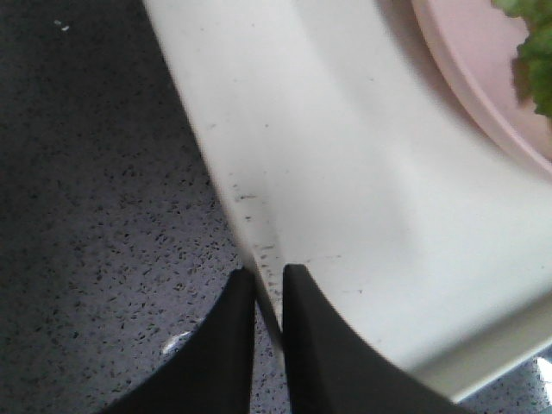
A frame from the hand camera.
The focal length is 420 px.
Tell me the distance from the viewpoint to pixel [150, 323]. Use mm. 209 mm.
Under 130 mm from the camera, pixel [374, 258]? Yes or no? No.
Along the viewing direction, how far away is pixel [441, 313] (mm)? 171 mm.
